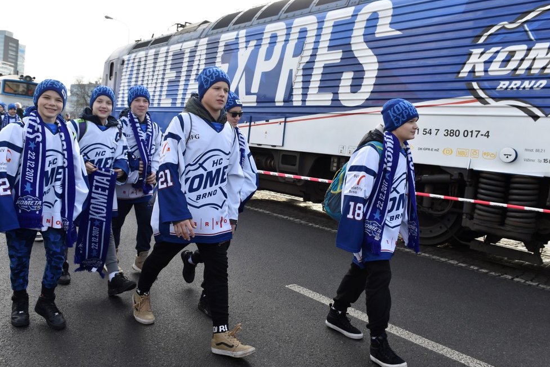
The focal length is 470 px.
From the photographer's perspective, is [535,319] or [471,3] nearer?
[535,319]

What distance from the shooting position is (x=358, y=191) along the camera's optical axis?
3.00 m

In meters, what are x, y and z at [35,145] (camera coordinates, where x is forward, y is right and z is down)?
(3.13, -1.59, -0.25)

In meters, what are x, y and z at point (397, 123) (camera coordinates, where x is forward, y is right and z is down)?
(3.11, 0.80, -0.39)

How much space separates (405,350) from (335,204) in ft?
3.65

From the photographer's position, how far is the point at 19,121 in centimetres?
322

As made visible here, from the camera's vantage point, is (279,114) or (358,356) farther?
(279,114)

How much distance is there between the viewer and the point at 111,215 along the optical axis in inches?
156

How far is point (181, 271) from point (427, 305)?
7.79 feet

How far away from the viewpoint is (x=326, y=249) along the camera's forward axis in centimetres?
614

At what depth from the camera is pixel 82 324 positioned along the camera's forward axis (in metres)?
3.36

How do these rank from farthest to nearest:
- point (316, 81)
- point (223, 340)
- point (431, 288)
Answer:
point (316, 81)
point (431, 288)
point (223, 340)

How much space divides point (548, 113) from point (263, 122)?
5014 millimetres

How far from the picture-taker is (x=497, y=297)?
4.64 meters

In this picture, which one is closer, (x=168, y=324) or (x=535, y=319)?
(x=168, y=324)

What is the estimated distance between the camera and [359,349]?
3.26 m

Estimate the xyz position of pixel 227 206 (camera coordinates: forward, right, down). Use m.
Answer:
(3.10, -0.31, 0.15)

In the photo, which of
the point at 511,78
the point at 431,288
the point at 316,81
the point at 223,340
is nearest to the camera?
the point at 223,340

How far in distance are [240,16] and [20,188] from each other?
8134 millimetres

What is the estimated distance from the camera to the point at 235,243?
614cm

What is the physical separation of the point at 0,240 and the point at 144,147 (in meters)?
2.38

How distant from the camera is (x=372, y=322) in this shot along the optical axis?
3.03 m

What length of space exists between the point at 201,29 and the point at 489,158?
7.88 metres
